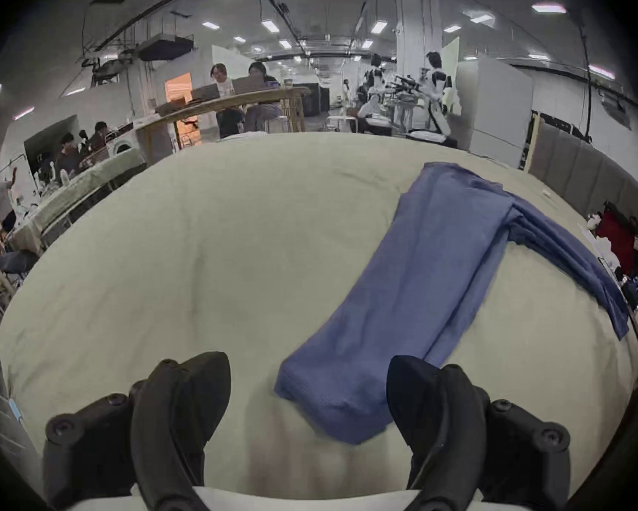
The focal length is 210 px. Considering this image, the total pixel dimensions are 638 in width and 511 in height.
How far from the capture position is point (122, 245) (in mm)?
237

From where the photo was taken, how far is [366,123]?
2.933 meters

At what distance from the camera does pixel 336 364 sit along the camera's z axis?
0.403 ft

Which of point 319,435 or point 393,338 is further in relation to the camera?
point 393,338

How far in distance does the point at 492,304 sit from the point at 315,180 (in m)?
0.324

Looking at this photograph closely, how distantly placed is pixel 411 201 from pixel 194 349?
0.953 ft

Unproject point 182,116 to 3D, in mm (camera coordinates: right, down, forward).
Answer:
(-1174, -1245, 1325)

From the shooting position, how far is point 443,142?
7.237ft

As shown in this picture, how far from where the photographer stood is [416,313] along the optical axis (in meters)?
0.150

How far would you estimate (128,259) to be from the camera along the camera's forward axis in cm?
21.0

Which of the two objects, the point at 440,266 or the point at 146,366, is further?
the point at 440,266

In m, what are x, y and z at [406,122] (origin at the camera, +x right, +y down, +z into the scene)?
(1.555, -2.329, 3.044)

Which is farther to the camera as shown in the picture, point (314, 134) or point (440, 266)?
point (314, 134)

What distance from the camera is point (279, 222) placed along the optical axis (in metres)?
0.256

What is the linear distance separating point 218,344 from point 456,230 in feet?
0.872

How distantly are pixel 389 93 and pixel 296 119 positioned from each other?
227.3cm

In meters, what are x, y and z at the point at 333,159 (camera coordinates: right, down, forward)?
(0.037, -0.231, 0.473)

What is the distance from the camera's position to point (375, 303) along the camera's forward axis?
0.523 ft

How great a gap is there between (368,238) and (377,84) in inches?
142.42

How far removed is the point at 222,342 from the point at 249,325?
2.4cm

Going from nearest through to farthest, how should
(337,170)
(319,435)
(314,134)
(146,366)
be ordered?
1. (319,435)
2. (146,366)
3. (337,170)
4. (314,134)

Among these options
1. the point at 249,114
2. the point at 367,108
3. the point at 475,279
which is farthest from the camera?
the point at 367,108

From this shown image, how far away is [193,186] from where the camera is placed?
0.387 metres
